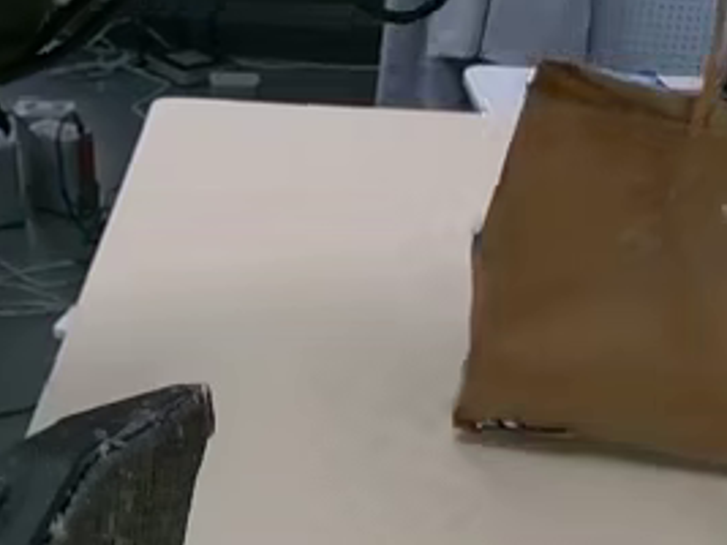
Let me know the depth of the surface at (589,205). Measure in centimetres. 39.4 cm
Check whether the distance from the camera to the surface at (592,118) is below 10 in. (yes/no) no
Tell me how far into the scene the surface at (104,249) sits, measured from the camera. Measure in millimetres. 537 mm
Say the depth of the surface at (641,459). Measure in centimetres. 40.4 cm
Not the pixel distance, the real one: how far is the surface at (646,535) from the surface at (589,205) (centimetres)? 12.2 cm
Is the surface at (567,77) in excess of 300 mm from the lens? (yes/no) yes
